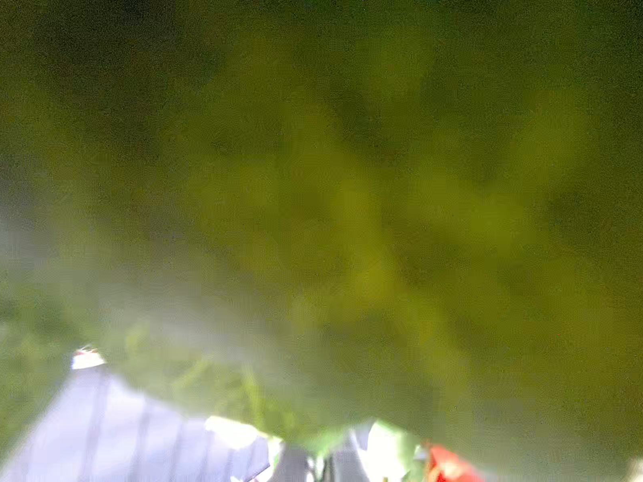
**Question:** How far from the camera would you say pixel (326, 427) is? Reply in plain English.
**Answer:** Approximately 72 mm.

**Question:** How far off is pixel (357, 454) from whoever took this picture? Reply in plain English.
**Answer:** 66 mm, roughly.

**Question:** How far away does pixel (325, 448) sit from the point where this was shot? Reply in plain English.
**Answer:** Close to 68 mm.

**Question:** Give the depth of pixel (142, 448) relative to the camera. Reply in plain English.
**Answer:** Somewhere near 360 mm.

**Question:** Would pixel (323, 374) be more than 39 mm from the camera in this shot? (Y/N)
**Answer:** Y

